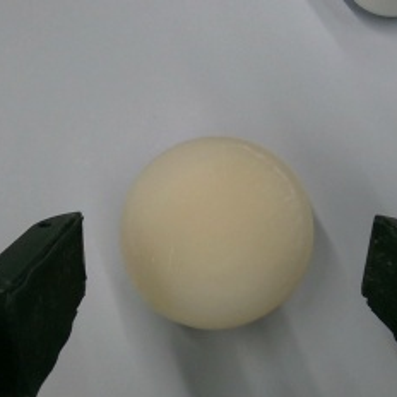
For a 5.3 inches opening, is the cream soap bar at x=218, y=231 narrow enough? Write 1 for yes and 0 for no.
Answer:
1
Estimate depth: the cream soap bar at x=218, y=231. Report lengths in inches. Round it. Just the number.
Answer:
4
